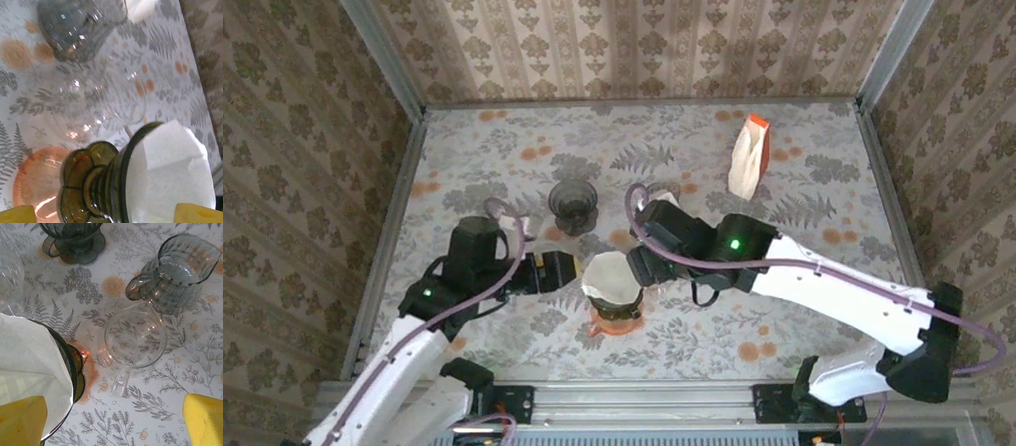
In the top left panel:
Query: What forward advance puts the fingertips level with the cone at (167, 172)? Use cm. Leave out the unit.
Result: 5.2
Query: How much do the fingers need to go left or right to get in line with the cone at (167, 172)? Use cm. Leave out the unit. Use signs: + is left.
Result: -4.2
